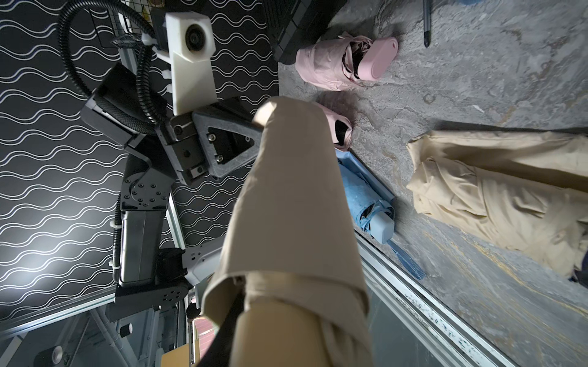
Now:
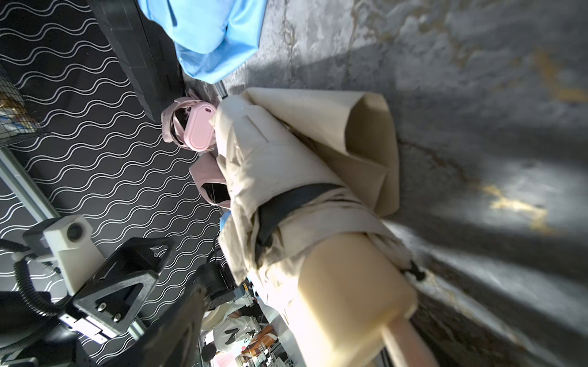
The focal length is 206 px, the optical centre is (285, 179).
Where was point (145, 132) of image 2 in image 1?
[240, 75]
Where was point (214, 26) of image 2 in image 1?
out of view
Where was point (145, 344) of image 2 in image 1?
on the gripper
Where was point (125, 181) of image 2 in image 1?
hidden
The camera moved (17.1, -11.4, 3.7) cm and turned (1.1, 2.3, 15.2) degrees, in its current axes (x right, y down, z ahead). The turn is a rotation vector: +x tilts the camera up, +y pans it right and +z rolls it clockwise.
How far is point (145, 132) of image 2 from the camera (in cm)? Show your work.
Same point in image 1: (240, 75)
Lens distortion: small, but non-square pixels can throw off triangulation
Estimated depth ≈ 61.3 cm
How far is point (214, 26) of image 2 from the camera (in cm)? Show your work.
Same point in image 1: out of view, so can't triangulate
Estimated depth ≈ 12.1 cm
